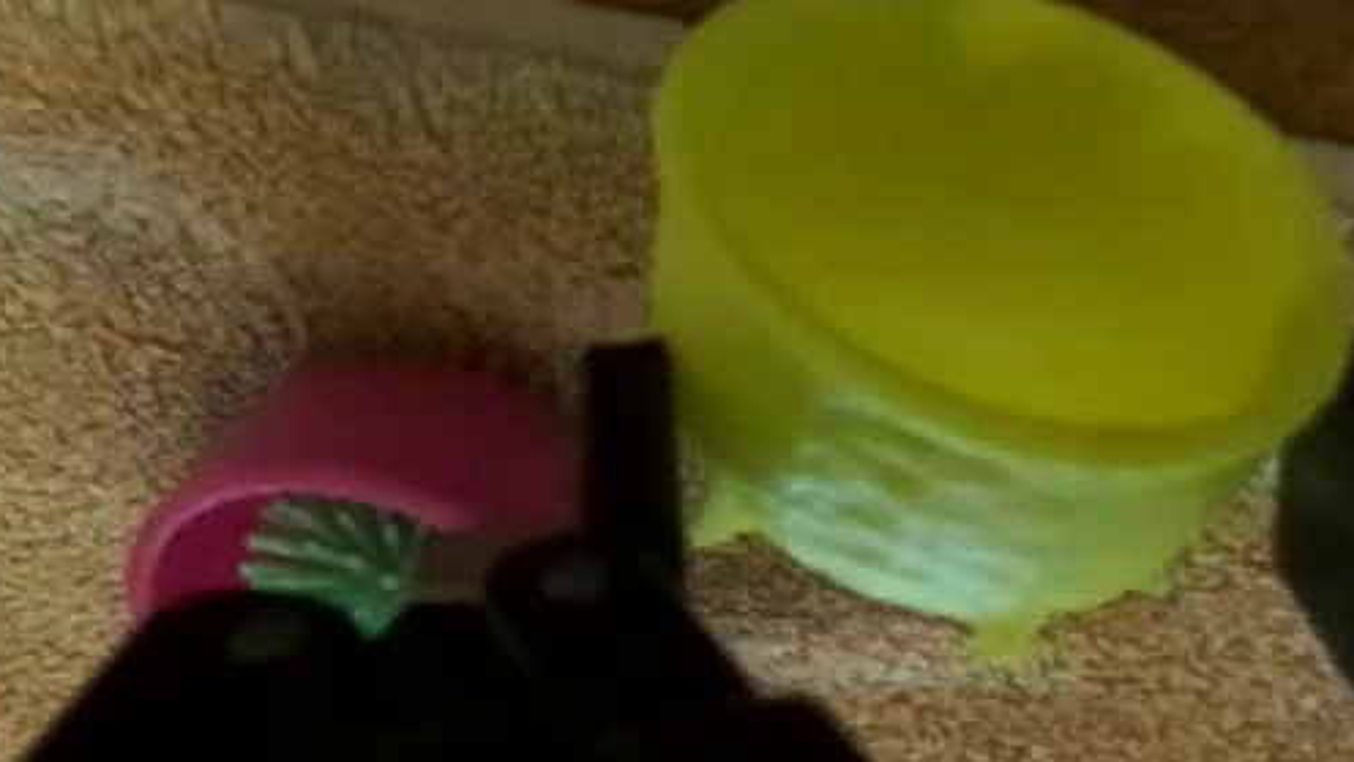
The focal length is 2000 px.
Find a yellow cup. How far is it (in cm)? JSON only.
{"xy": [1000, 241], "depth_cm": 15.2}
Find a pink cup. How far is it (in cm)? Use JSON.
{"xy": [399, 432], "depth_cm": 23.8}
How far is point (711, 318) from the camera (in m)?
0.152
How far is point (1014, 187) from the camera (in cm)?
15.7
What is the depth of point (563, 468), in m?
0.241
